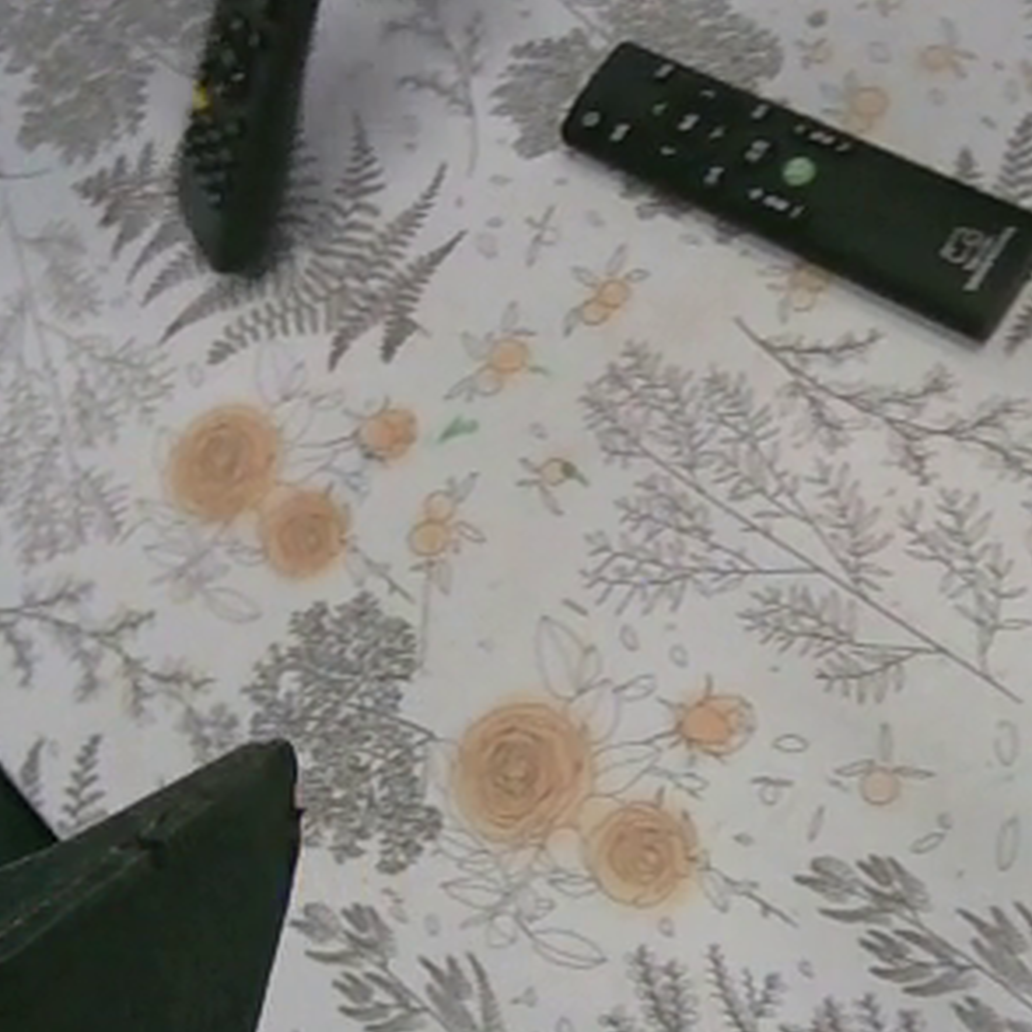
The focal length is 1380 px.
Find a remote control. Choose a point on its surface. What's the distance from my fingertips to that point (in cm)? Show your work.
Where the fingertips would meet: pixel (684, 769), depth ≈ 14.9 cm
Remote control: pixel (942, 246), depth ≈ 37.4 cm
Forward = object depth − fingertip depth = 37.4 − 14.9 = 22.5 cm
Right of the fingertips ≈ 6.8 cm
Down from the fingertips ≈ -11.3 cm
Distance = √(forward² + right² + down²) = √(22.5² + 6.8² + (-11.3)²) = 26.1 cm
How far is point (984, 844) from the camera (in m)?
0.338
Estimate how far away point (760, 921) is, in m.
0.346
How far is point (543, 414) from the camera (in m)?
0.406
